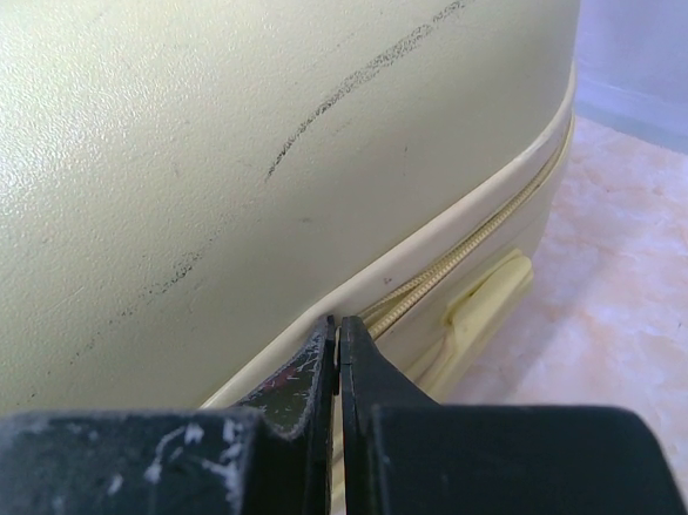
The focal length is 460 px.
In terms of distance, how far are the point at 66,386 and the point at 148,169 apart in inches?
2.17

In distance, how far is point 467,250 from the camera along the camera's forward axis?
162 millimetres

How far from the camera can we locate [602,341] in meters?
0.25

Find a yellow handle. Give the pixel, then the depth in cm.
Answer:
(487, 302), 19.2 cm

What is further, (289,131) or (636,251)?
(636,251)

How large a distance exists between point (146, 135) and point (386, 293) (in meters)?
0.08

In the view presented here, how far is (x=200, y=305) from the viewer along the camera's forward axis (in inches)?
4.71

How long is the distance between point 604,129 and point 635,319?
157mm

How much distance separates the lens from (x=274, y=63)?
12.5 centimetres

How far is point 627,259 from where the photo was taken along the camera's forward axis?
0.905ft

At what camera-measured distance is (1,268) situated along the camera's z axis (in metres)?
0.10

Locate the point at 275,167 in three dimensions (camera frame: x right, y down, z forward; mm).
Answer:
(-18, -24, 121)

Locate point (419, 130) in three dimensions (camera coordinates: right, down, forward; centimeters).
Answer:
(2.2, -3.7, 13.5)

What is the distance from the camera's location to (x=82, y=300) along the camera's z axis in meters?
0.11

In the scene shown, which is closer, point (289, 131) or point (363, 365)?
point (363, 365)

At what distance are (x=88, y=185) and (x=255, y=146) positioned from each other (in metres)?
0.04

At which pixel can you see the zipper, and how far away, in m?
(446,272), 0.161 m

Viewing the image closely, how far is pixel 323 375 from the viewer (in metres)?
0.10

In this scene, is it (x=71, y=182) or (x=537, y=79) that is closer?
(x=71, y=182)
